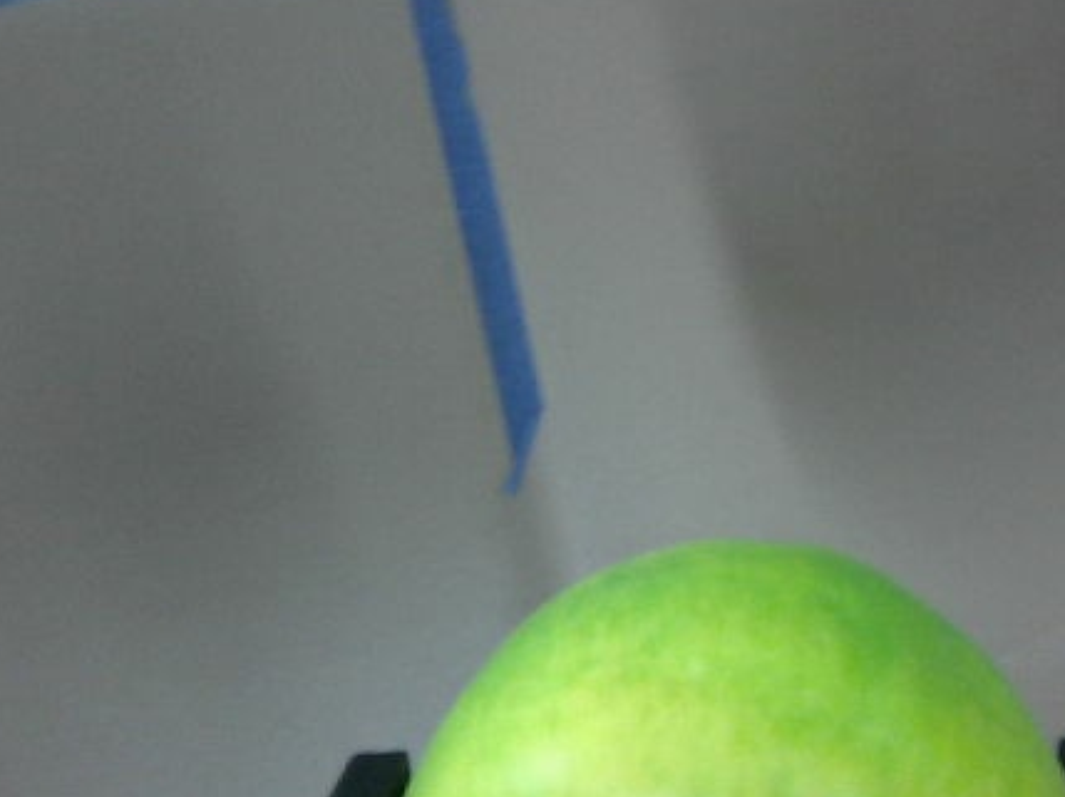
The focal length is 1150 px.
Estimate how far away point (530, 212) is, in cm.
25.8
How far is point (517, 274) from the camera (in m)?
0.261
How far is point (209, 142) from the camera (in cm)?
26.0
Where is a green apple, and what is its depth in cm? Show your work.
Location: (731, 751)
Endpoints: (428, 751), (1051, 751)
Size in pixels = 1051 - 428 = 623 px
Real size ≈ 7.4 cm
Distance = focal length * real size / size in pixels = 1150 * 7.4 / 623 = 13.7 cm
